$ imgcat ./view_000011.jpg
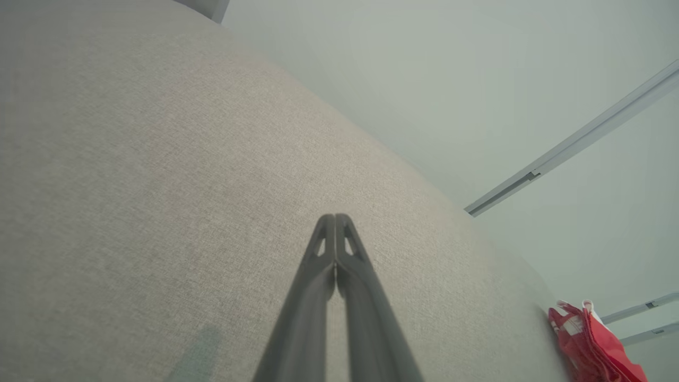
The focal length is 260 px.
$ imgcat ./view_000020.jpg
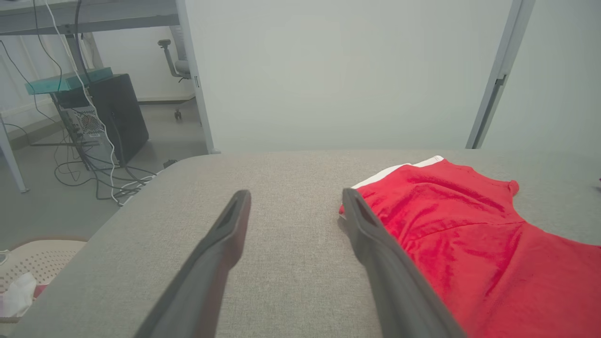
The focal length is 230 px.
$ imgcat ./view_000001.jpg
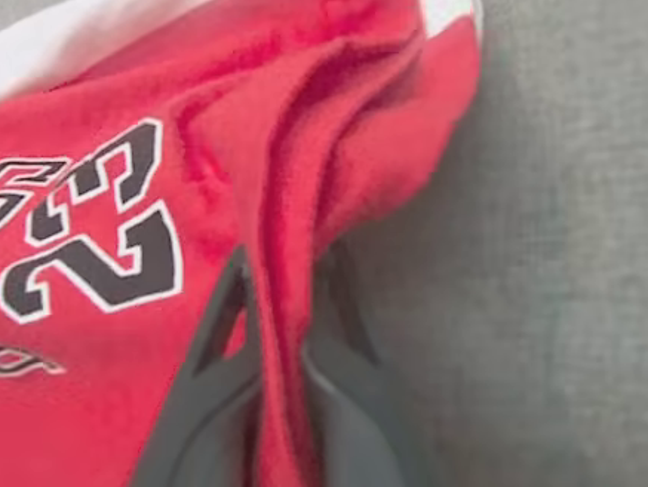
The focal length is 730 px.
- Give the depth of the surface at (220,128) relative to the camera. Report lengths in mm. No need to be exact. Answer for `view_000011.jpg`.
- The depth is 248 mm.
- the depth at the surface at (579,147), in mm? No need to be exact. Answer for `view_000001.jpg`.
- That's 120 mm.
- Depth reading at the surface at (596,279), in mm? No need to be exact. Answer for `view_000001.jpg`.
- About 113 mm from the camera.
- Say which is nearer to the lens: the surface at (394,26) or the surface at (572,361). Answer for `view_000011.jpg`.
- The surface at (572,361) is closest.
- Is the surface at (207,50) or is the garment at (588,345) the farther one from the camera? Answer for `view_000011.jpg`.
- Looks like the garment at (588,345).
